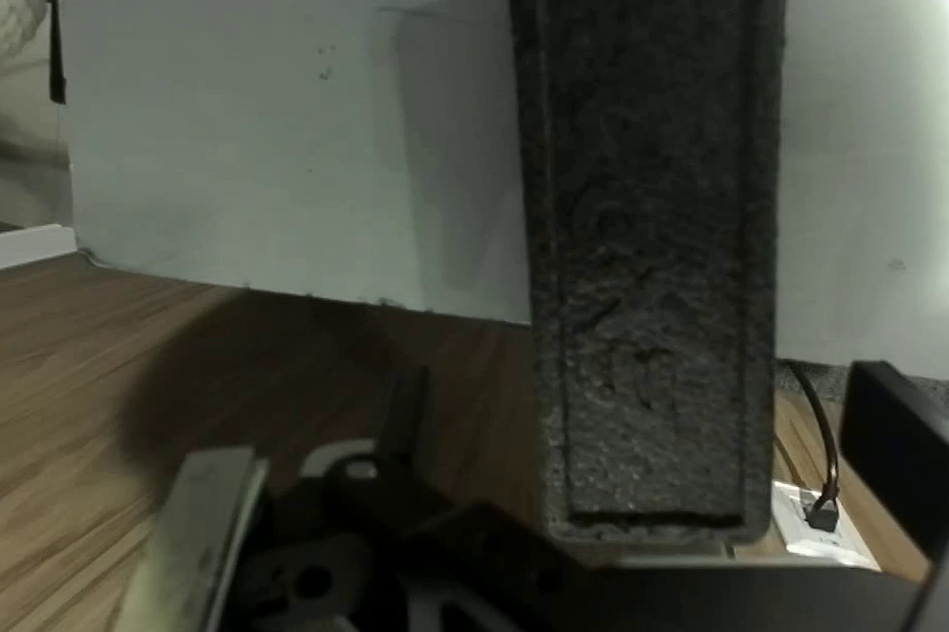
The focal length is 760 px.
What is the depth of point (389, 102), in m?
0.18
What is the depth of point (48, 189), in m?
1.30
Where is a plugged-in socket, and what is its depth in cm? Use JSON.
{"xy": [839, 542], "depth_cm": 67.5}
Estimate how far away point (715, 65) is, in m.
0.14
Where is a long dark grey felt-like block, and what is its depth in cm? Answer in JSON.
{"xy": [645, 16], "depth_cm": 13.5}
